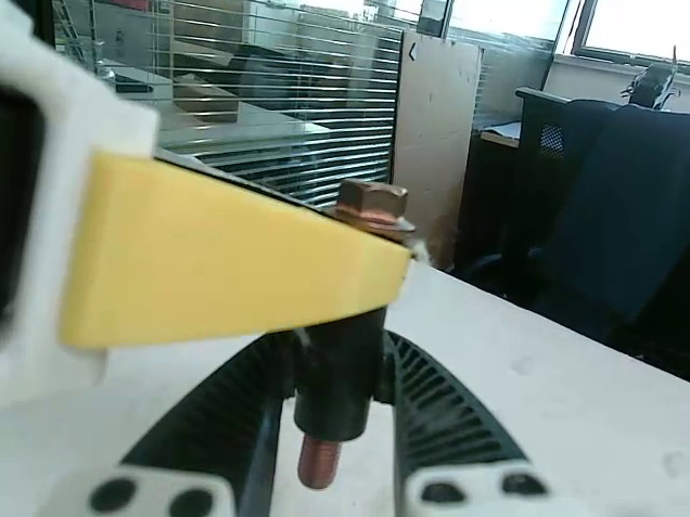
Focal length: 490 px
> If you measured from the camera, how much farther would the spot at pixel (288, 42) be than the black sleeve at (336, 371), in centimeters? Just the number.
77.2
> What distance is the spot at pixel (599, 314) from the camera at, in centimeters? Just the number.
46.1
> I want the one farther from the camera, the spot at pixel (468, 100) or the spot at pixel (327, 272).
spot at pixel (468, 100)
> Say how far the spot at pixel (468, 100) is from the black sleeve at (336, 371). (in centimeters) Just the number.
133.0
